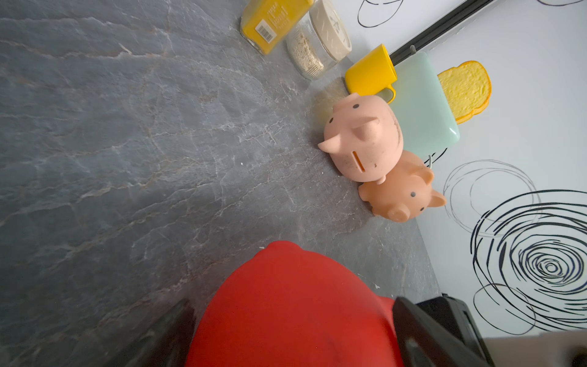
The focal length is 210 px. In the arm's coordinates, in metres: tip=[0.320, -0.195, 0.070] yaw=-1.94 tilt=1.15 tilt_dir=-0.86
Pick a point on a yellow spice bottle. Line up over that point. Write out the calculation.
Yellow spice bottle: pixel (270, 17)
Going straight down, the gripper lands at: (291, 301)
Gap right in the image ≈ -0.004 m
Gap up in the image ≈ 0.258 m
Image right, in the arm's axes = (cos(yaw), sin(yaw)) = (cos(-1.94), sin(-1.94)) = (-0.361, -0.933)
Image up, in the arm's axes = (-sin(yaw), cos(yaw)) = (0.933, -0.361)
Move = gap right * image right + gap up * image up = -0.004 * (-0.361, -0.933) + 0.258 * (0.933, -0.361) = (0.242, -0.089) m
Goal = tip + move = (0.320, -0.195) + (0.242, -0.089) = (0.562, -0.284) m
Distance to move = sqrt(0.242^2 + (-0.089)^2) = 0.258 m
Lined up to begin with (within 0.02 m)? 0.258 >= 0.02, so no
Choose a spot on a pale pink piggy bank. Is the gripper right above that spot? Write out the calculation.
Pale pink piggy bank: pixel (363, 138)
Going straight down, the gripper lands at: (291, 301)
Gap right in the image ≈ 0.130 m
Gap up in the image ≈ 0.164 m
Image right, in the arm's axes = (cos(yaw), sin(yaw)) = (cos(-1.94), sin(-1.94)) = (-0.361, -0.933)
Image up, in the arm's axes = (-sin(yaw), cos(yaw)) = (0.933, -0.361)
Move = gap right * image right + gap up * image up = 0.130 * (-0.361, -0.933) + 0.164 * (0.933, -0.361) = (0.106, -0.180) m
Goal = tip + move = (0.320, -0.195) + (0.106, -0.180) = (0.426, -0.375) m
Distance to move = sqrt(0.106^2 + (-0.180)^2) = 0.209 m
Lined up (within 0.02 m)? 0.209 >= 0.02, so no
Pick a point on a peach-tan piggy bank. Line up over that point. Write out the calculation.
Peach-tan piggy bank: pixel (404, 195)
Going straight down, the gripper lands at: (291, 301)
Gap right in the image ≈ 0.243 m
Gap up in the image ≈ 0.127 m
Image right, in the arm's axes = (cos(yaw), sin(yaw)) = (cos(-1.94), sin(-1.94)) = (-0.361, -0.933)
Image up, in the arm's axes = (-sin(yaw), cos(yaw)) = (0.933, -0.361)
Move = gap right * image right + gap up * image up = 0.243 * (-0.361, -0.933) + 0.127 * (0.933, -0.361) = (0.031, -0.273) m
Goal = tip + move = (0.320, -0.195) + (0.031, -0.273) = (0.351, -0.468) m
Distance to move = sqrt(0.031^2 + (-0.273)^2) = 0.275 m
Lined up to begin with (within 0.02 m)? 0.275 >= 0.02, so no
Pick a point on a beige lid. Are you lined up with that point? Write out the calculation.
Beige lid: pixel (327, 23)
Going straight down, the gripper lands at: (291, 301)
Gap right in the image ≈ 0.067 m
Gap up in the image ≈ 0.306 m
Image right, in the arm's axes = (cos(yaw), sin(yaw)) = (cos(-1.94), sin(-1.94)) = (-0.361, -0.933)
Image up, in the arm's axes = (-sin(yaw), cos(yaw)) = (0.933, -0.361)
Move = gap right * image right + gap up * image up = 0.067 * (-0.361, -0.933) + 0.306 * (0.933, -0.361) = (0.261, -0.173) m
Goal = tip + move = (0.320, -0.195) + (0.261, -0.173) = (0.581, -0.368) m
Distance to move = sqrt(0.261^2 + (-0.173)^2) = 0.313 m
Lined up (within 0.02 m)? 0.313 >= 0.02, so no
